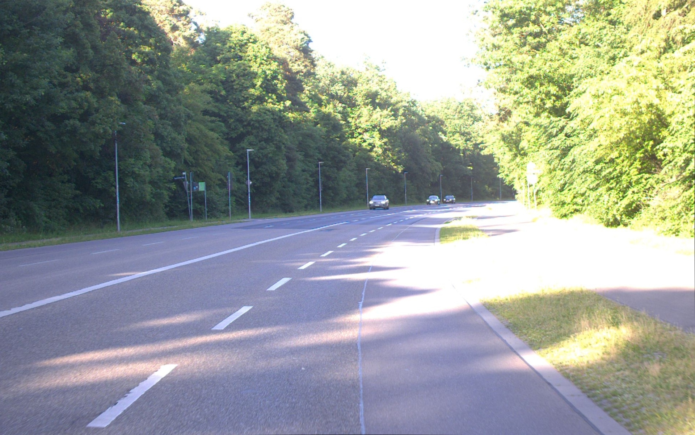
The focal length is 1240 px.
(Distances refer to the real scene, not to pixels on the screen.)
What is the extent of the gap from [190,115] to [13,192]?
98.8 ft

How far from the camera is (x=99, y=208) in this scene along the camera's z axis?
208 ft

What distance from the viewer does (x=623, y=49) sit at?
49.8 m

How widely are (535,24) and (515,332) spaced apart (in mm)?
44572

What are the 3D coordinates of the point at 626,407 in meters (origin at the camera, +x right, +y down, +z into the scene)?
(2.05, 1.41, 9.05)

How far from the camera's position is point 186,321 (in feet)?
49.2

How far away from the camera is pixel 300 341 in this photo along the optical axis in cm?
1304

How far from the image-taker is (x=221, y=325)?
47.6 feet

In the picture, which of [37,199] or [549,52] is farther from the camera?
[549,52]

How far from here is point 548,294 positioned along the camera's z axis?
18.7m

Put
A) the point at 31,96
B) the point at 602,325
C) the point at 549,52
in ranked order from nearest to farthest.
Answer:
the point at 602,325
the point at 31,96
the point at 549,52

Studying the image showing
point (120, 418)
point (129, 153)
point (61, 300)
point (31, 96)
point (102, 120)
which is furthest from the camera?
point (129, 153)

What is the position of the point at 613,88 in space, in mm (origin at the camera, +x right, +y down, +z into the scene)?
(8754, -4031, 40565)

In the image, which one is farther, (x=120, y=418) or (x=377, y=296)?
(x=377, y=296)

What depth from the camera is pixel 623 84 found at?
40.9 meters

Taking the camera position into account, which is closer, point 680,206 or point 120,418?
point 120,418

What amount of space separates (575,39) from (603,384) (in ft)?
153

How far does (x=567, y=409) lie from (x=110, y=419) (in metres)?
3.28

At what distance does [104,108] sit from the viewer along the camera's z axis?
53.2 meters

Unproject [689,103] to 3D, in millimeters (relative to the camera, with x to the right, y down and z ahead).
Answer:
(10412, -3295, 37559)

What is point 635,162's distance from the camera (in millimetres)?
44694

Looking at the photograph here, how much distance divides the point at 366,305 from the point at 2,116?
27103mm

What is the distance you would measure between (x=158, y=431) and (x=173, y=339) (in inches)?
202
